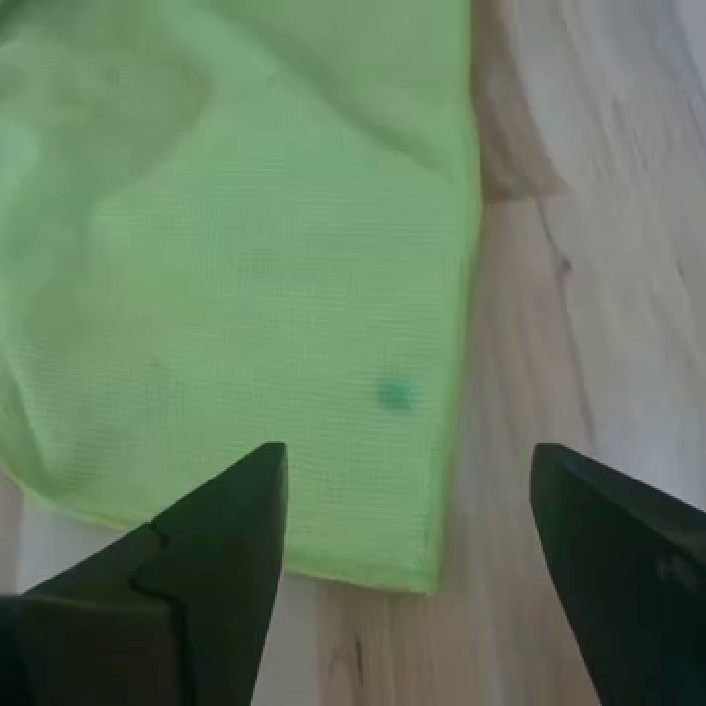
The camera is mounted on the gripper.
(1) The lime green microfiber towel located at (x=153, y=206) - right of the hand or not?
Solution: no
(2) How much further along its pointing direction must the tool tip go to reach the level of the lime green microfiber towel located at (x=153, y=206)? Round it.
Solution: 12 centimetres
